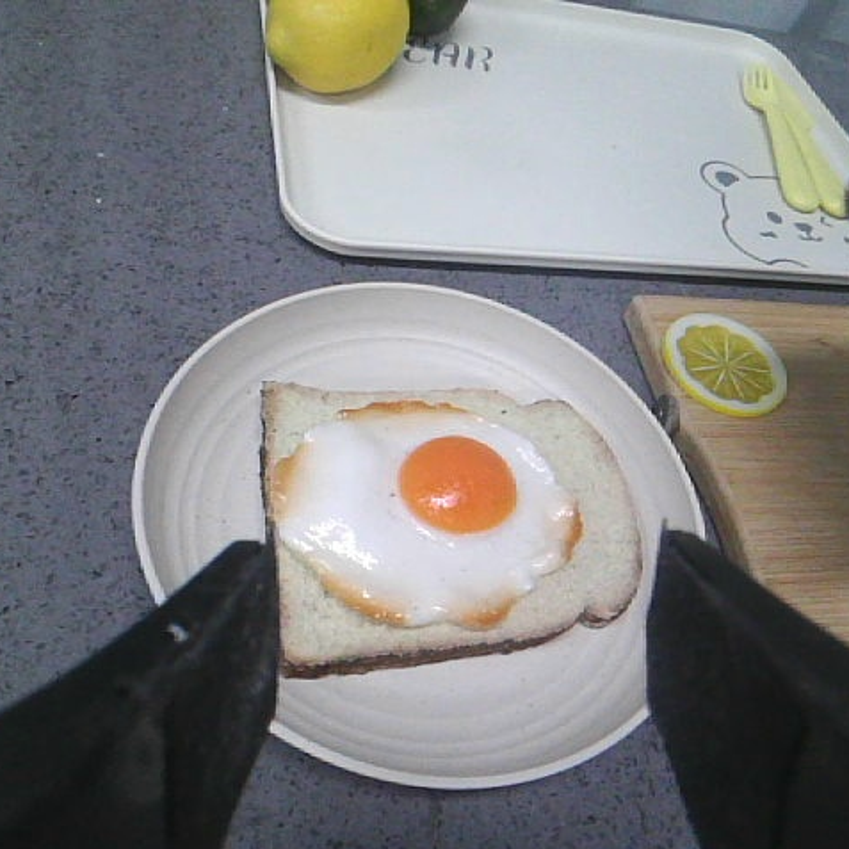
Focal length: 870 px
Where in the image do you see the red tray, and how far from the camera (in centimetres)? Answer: Not found.
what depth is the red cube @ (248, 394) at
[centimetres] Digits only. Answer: Not found.
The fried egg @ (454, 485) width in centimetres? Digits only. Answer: 8.8
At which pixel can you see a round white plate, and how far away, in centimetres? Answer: (209, 410), 31.8 centimetres
